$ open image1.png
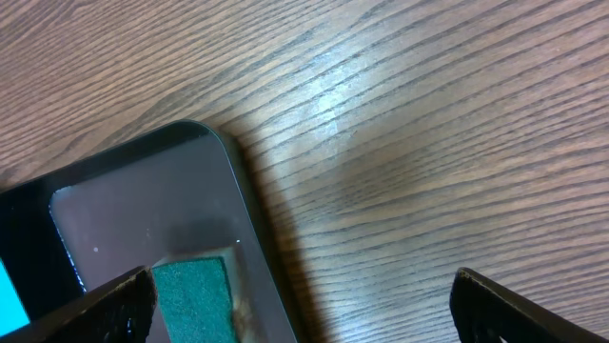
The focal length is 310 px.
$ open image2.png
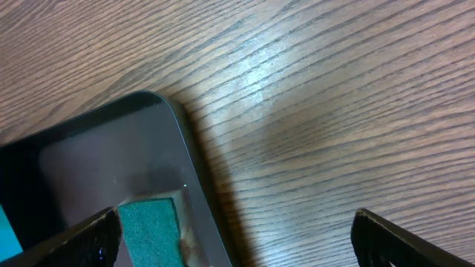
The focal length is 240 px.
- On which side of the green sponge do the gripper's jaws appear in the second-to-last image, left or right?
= right
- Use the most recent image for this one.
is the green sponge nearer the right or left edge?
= left
